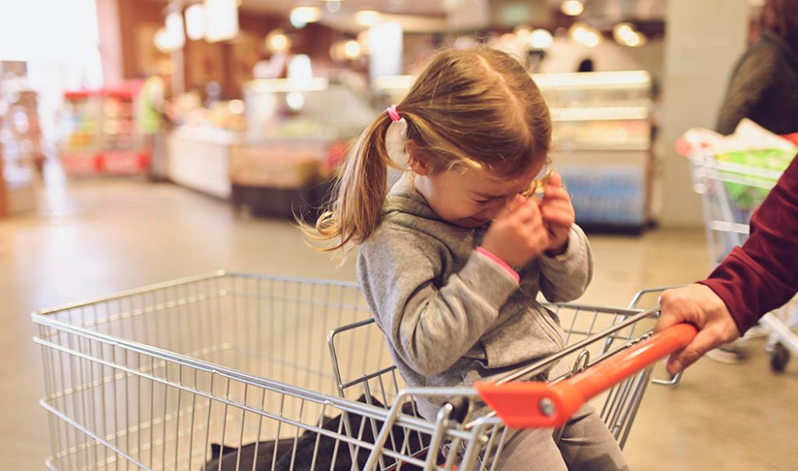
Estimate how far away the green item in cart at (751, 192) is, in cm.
224.8
